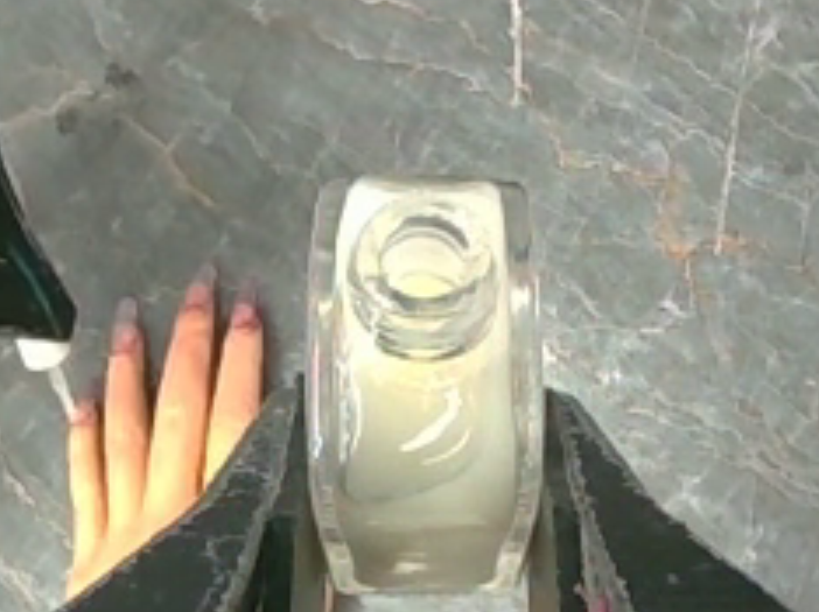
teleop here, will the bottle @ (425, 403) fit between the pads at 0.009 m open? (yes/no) no
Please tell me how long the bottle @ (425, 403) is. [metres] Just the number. 0.038
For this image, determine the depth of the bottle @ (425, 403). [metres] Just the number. 0.122
